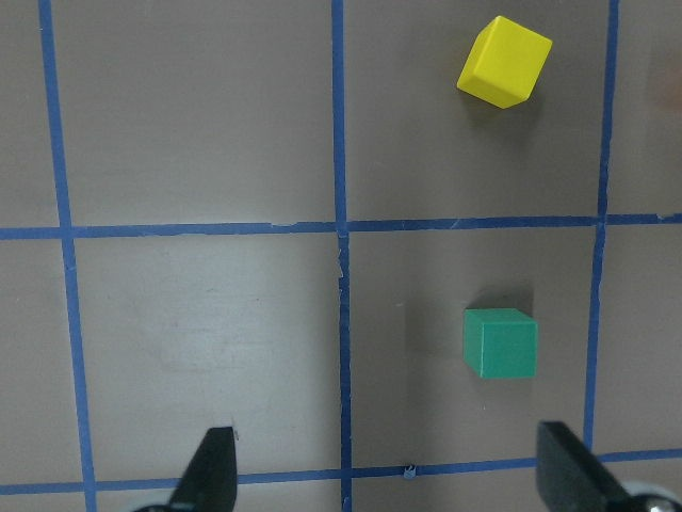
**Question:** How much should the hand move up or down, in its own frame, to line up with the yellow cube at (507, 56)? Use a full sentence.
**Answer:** For the arm to point straight at the yellow cube at (507, 56), its up/down shift in the gripper's own frame is 18.8 centimetres up.

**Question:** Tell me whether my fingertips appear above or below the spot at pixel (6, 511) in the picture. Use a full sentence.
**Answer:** The fingertips appear above the spot at pixel (6, 511) in the picture.

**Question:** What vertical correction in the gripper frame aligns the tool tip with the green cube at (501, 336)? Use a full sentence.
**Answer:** The up/down offset of the green cube at (501, 336) from the tool axis, in the gripper frame, is 3.8 centimetres down.

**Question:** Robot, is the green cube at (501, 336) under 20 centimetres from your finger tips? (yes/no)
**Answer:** No

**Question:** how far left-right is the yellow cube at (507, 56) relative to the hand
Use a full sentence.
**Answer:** In the left-right direction, the yellow cube at (507, 56) is displaced from the claw by 11.3 centimetres right.

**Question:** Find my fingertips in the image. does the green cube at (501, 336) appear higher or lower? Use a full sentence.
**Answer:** The green cube at (501, 336) is higher in the image.

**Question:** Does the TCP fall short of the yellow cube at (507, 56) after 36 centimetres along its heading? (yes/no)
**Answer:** No

